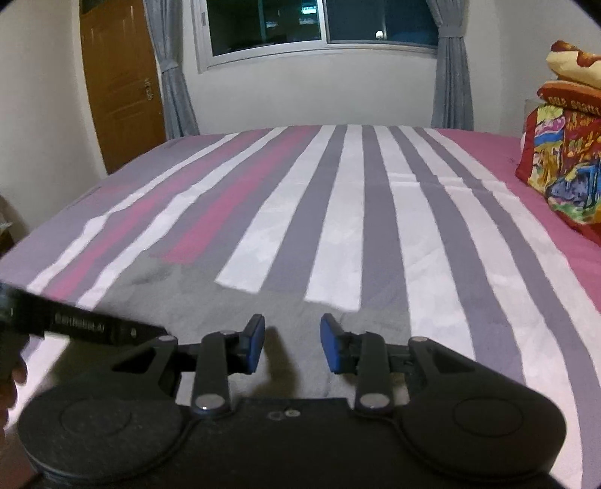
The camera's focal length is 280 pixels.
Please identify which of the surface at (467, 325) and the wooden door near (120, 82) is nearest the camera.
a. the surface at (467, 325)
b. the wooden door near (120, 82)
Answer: a.
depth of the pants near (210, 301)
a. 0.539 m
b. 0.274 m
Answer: b.
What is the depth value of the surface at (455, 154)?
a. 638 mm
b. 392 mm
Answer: a.
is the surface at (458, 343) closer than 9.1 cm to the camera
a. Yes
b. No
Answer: b.
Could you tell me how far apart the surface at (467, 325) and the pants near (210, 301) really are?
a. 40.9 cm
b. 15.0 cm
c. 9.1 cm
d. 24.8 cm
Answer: d.
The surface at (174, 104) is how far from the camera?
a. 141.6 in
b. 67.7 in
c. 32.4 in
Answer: b.
